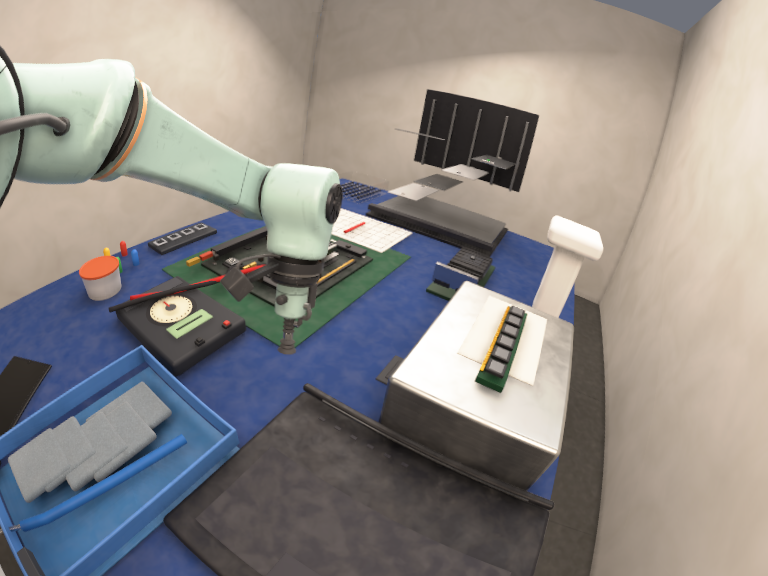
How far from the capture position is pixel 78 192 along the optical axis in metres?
1.888

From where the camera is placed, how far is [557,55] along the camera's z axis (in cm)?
240.3

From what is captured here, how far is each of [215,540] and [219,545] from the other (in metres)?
0.012

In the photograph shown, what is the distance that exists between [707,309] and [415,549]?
1503 millimetres

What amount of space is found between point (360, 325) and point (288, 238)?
0.706 meters

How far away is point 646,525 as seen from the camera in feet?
2.780

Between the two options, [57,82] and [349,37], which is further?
[349,37]

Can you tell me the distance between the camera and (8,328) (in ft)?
2.263

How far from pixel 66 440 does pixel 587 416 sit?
237.2 centimetres

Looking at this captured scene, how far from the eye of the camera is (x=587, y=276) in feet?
10.124

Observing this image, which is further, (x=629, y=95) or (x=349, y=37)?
(x=349, y=37)

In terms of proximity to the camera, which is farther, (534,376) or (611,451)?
(611,451)

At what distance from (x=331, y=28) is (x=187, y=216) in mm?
2604

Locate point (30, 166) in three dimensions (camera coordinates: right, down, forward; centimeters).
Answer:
(-18.3, -6.3, 11.0)

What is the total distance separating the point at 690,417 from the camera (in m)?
0.931

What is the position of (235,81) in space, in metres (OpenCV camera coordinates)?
(-1.408, -1.957, 2.770)

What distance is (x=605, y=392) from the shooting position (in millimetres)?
2014

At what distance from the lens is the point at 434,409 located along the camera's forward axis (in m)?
0.630

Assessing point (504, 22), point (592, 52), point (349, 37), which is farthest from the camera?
point (349, 37)

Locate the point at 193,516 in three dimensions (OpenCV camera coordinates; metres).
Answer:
(-0.333, 0.400, 0.469)

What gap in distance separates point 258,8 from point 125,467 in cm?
371.2

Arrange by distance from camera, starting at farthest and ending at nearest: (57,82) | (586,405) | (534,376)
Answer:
(586,405) > (534,376) > (57,82)

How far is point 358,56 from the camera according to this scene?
3.267 m
